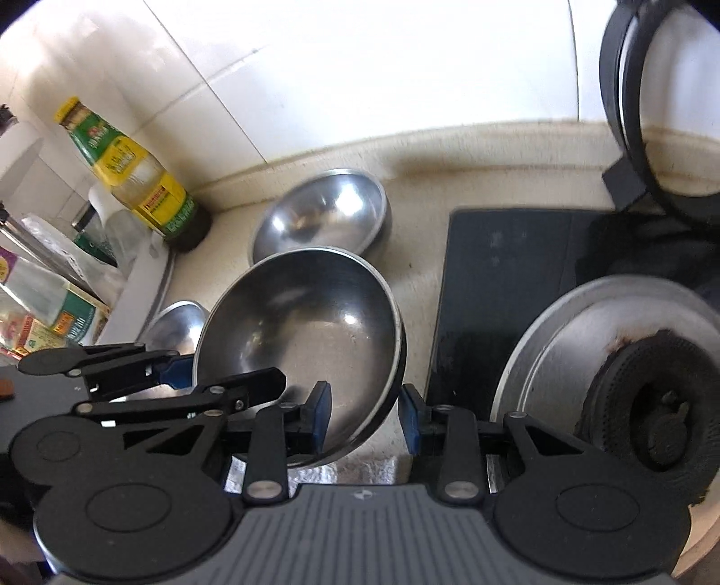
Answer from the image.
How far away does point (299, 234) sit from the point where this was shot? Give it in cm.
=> about 27.4 cm
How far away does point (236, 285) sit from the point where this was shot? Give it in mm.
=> about 165 mm
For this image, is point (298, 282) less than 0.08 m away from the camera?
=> no
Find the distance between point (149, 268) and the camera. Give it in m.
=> about 0.349 m
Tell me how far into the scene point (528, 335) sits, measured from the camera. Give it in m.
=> about 0.184 m
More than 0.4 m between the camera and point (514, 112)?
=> no
